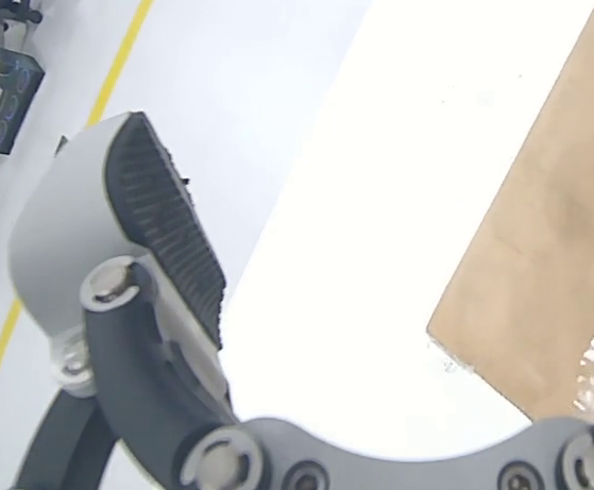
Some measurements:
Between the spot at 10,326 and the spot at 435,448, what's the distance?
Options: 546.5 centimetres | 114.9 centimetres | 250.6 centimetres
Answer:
250.6 centimetres
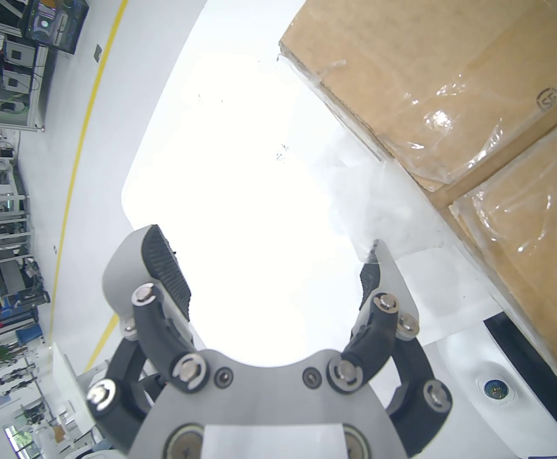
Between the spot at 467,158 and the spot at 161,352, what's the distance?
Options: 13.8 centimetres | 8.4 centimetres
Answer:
13.8 centimetres
